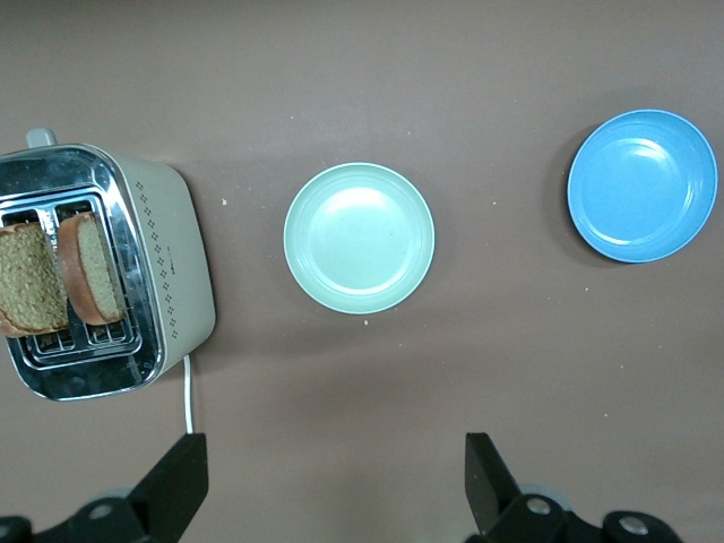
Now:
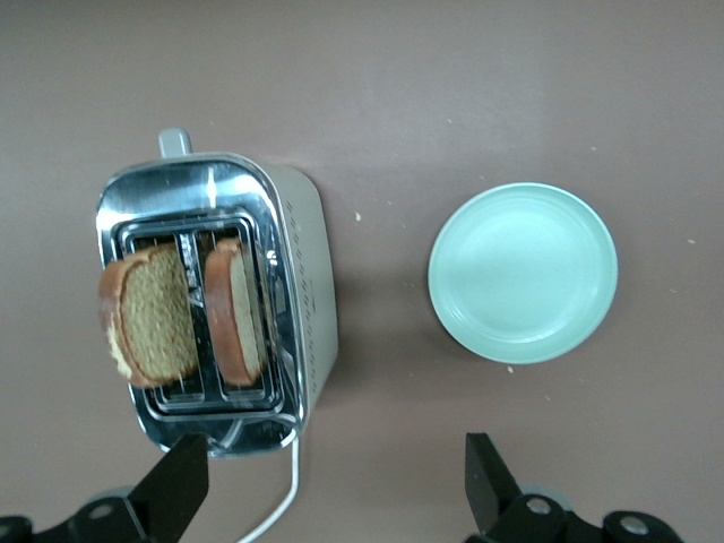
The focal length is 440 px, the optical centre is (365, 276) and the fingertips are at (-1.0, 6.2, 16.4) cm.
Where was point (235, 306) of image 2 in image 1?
[83, 258]
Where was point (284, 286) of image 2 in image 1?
[133, 247]
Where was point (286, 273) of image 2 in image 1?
[134, 236]
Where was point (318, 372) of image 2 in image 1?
[181, 324]
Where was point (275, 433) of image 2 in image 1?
[137, 371]
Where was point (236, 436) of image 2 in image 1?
[104, 376]
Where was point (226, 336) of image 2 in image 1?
[76, 281]
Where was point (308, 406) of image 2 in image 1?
[165, 346]
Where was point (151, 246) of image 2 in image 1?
[20, 223]
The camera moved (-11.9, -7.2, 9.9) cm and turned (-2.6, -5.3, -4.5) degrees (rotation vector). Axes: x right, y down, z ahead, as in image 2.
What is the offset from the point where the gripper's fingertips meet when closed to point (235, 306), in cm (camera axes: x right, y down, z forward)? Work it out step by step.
Match in image 1: (83, 258)
Lens distortion: small
Without the rotation = (83, 258) rotated by (2.6, 5.3, 4.5) degrees = (139, 220)
Disparity in x = 139 - 235 = -96 px
Pixels from centre = 139 - 365 = -226 px
Depth = (focal length * move right - pixels from centre * move ahead) / disparity = (440 * (-11.9) - (-226) * 9.9) / (-96) = (-5236 - (-2237.4)) / (-96) = -2998.6 / (-96) = 31.2 cm
Right of the camera = (x - centre x) * depth / focal length = (235 - 365) * 31.2 / 440 = -9.2 cm
Down from the camera = (y - centre y) * depth / focal length = (306 - 276) * 31.2 / 440 = 2.1 cm
Offset = (right, down, depth) - fingertips = (-9.2, 2.1, 31.2) - (-1.0, 6.2, 16.4) = (-8.2, -4.1, 14.8) cm
Would the fingertips close on that exact spot? no
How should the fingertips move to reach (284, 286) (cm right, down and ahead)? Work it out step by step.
Match in image 1: (133, 247)
Lens distortion: small
Without the rotation = (133, 247) rotated by (2.6, 5.3, 4.5) degrees = (185, 213)
Disparity in x = 185 - 284 = -99 px
Pixels from centre = 185 - 365 = -180 px
Depth = (focal length * move right - pixels from centre * move ahead) / disparity = (440 * (-11.9) - (-180) * 9.9) / (-99) = (-5236 - (-1782)) / (-99) = -3454 / (-99) = 34.9 cm
Right of the camera = (x - centre x) * depth / focal length = (284 - 365) * 34.9 / 440 = -6.4 cm
Down from the camera = (y - centre y) * depth / focal length = (286 - 276) * 34.9 / 440 = 0.8 cm
Offset = (right, down, depth) - fingertips = (-6.4, 0.8, 34.9) - (-1.0, 6.2, 16.4) = (-5.4, -5.4, 18.5) cm
Would the fingertips close on that exact spot? no
